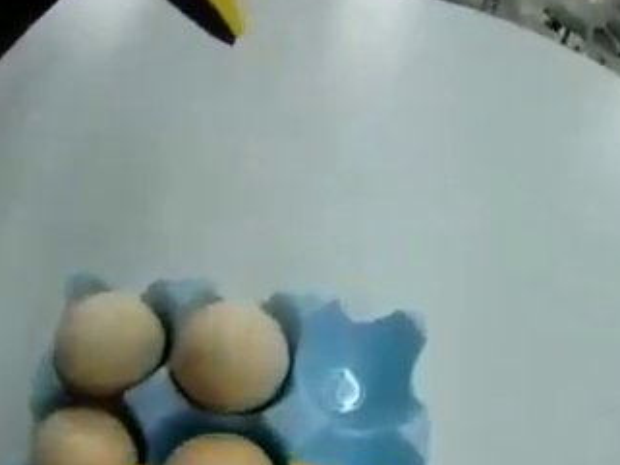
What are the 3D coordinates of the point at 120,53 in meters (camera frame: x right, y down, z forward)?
(-0.171, -0.180, 0.335)

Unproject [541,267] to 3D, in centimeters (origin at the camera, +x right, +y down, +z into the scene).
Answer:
(18.1, 2.1, 27.7)

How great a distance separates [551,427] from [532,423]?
1.9cm

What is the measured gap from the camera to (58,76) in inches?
12.07

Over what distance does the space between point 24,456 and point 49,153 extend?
213 millimetres

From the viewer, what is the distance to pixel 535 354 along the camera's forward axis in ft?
0.77

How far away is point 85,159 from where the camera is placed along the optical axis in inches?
9.95

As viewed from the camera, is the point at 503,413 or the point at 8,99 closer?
the point at 503,413

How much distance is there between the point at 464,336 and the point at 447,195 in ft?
0.35

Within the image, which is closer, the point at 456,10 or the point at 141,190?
the point at 141,190

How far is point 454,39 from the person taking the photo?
0.47m

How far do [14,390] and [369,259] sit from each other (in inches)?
8.54

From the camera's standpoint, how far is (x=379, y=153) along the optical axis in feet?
0.99

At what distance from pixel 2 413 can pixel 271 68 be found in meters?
0.34

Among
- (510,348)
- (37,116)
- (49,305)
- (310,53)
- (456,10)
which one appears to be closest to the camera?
(49,305)

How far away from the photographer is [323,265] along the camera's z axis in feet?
0.78

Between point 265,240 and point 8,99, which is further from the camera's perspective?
point 8,99

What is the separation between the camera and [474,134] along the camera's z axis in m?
0.35

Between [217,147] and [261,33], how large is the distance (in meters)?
0.18

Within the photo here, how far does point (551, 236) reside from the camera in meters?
0.30

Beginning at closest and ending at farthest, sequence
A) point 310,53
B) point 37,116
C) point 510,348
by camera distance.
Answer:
point 510,348
point 37,116
point 310,53

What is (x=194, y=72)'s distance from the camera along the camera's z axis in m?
0.33

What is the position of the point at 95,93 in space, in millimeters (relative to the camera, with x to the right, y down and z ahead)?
(-173, -124, 295)
